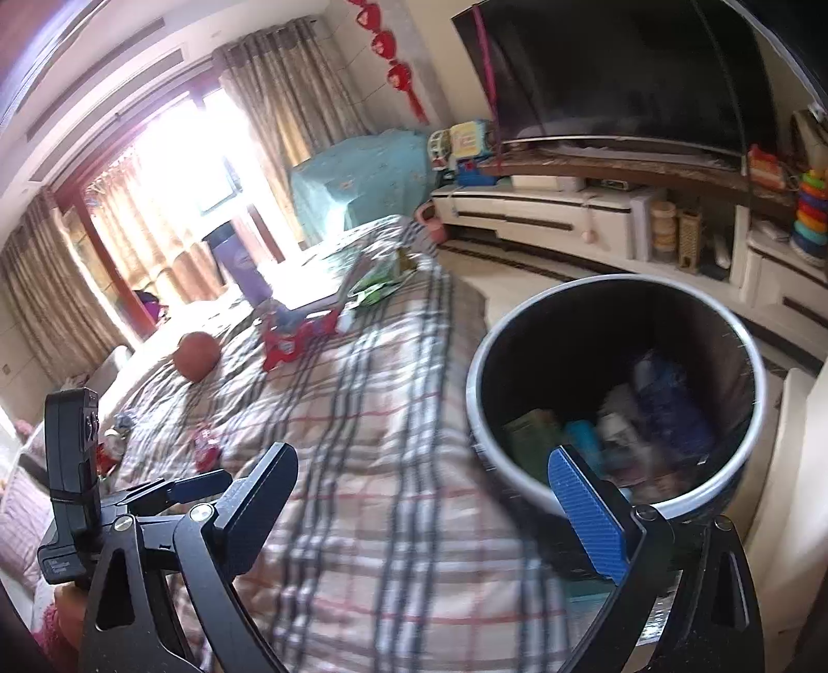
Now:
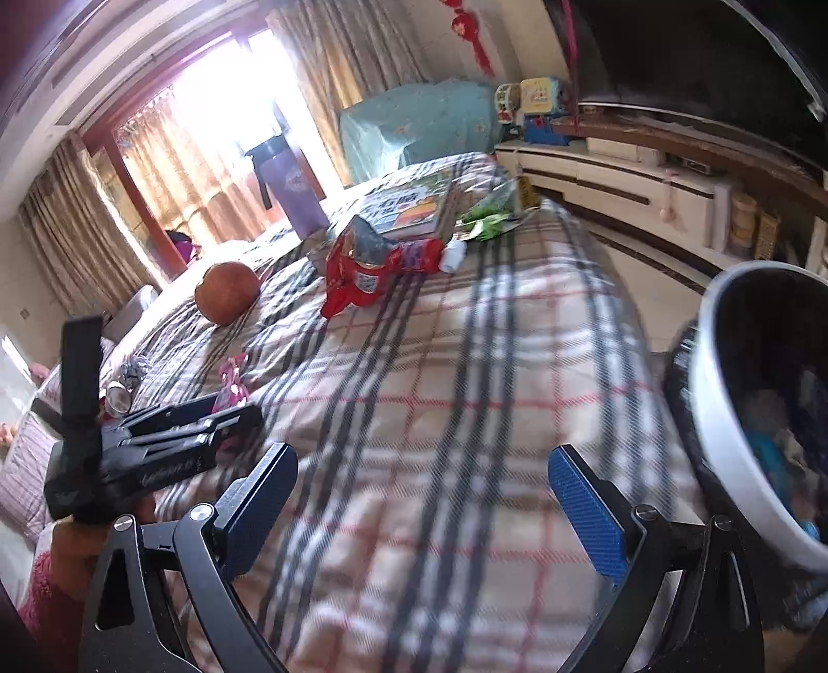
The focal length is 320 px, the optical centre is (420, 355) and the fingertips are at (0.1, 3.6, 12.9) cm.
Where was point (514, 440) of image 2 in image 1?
[358, 435]
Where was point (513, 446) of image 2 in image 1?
[356, 439]
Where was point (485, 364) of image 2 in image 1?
[348, 392]
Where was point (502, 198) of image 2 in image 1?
[385, 268]
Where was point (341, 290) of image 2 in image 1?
[273, 352]
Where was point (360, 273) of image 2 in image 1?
[281, 340]
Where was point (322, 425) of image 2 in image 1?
[259, 439]
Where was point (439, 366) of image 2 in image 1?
[323, 397]
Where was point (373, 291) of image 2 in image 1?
[291, 352]
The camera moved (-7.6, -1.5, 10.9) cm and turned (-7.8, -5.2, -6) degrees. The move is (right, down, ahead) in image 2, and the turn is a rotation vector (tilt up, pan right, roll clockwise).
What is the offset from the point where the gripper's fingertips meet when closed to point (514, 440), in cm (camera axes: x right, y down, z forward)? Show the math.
In image 1: (358, 435)
Lens distortion: too large to triangulate
Estimated depth ≈ 14.3 cm
Right of the camera ≈ 4.5 cm
Down from the camera ≈ 4.0 cm
Offset = (right, down, depth) − fingertips = (4.5, 4.0, 14.3) − (0.1, 3.6, 12.9) = (4.4, 0.4, 1.4) cm
If I closed now, would that point be between the fingertips? maybe
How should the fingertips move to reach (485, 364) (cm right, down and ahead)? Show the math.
In image 1: (348, 392)
Lens distortion: small
Corrected for the turn = (348, 392) rotated by (7.8, 5.2, 6) degrees = (377, 342)
Parallax in x = 377 − 485 = -108 px
Pixels from centre = 377 − 420 = -43 px
Depth = (focal length × move right − pixels from centre × move ahead) / parallax = (320 × (-7.6) − (-43) × 10.9) / (-108) = (-2432 − (-468.7)) / (-108) = -1963.3 / (-108) = 18.2 cm
Right of the camera = (x − centre x) × depth / focal length = (485 − 420) × 18.2 / 320 = 3.7 cm
Down from the camera = (y − centre y) × depth / focal length = (364 − 355) × 18.2 / 320 = 0.5 cm
Offset = (right, down, depth) − fingertips = (3.7, 0.5, 18.2) − (0.1, 3.6, 12.9) = (3.6, -3.1, 5.3) cm
If I closed now, would that point be between the fingertips? no
